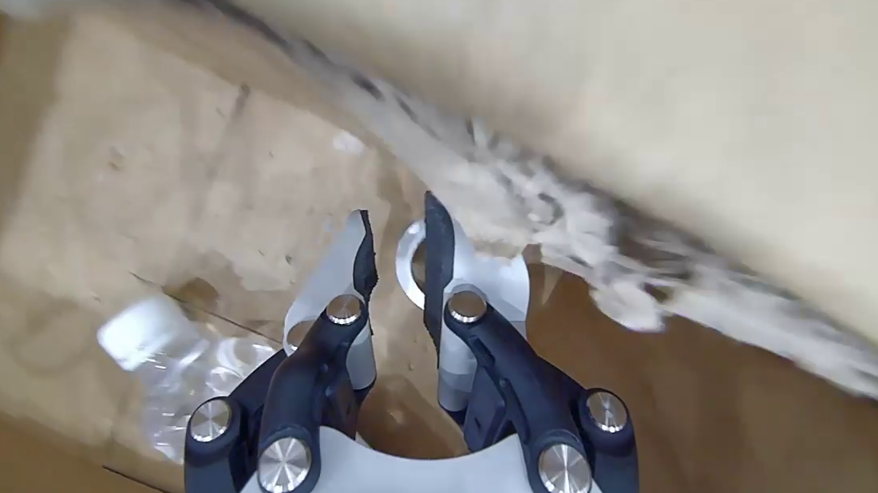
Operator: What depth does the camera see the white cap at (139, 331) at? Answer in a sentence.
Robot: From where the picture was taken, the white cap at (139, 331) is about 0.153 meters away.
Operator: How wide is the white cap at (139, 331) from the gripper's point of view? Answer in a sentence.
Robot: The white cap at (139, 331) is roughly 0.022 meters across.
